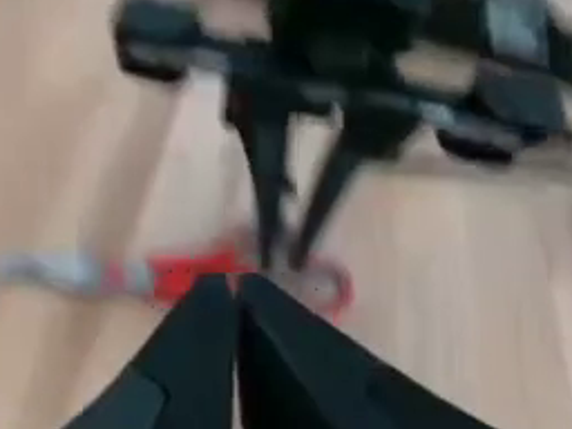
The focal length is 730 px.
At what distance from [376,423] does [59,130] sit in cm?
35.9

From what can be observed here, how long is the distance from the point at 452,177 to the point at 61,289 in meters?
0.259

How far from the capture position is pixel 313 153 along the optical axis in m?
0.442

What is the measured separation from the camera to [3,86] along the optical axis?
0.401 metres

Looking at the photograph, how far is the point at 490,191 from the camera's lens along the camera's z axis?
18.74 inches

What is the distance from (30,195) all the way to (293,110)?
151 millimetres

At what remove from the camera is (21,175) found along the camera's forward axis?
362mm

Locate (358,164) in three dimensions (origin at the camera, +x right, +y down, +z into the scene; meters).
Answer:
(0.028, -0.021, 0.300)

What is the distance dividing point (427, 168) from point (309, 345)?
15.80 inches

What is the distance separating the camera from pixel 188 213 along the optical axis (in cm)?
38.3

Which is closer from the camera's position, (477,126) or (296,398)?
(296,398)

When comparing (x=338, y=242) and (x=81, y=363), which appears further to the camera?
(x=338, y=242)

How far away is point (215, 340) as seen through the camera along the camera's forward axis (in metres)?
0.081

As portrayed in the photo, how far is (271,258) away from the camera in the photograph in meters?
0.314

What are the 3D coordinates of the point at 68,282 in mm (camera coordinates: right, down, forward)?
(-102, 32, 330)

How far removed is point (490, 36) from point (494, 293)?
0.235 m

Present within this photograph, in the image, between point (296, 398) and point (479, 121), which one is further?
point (479, 121)

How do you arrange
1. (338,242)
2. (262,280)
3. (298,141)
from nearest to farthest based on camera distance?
1. (262,280)
2. (338,242)
3. (298,141)

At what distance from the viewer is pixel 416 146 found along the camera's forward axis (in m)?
0.482

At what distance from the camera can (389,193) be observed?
0.445m

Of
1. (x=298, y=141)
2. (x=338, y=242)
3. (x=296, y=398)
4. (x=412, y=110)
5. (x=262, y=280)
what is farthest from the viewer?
(x=298, y=141)

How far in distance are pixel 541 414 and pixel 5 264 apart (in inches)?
10.42

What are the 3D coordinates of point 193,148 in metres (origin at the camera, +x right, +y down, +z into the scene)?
(-0.054, -0.038, 0.417)
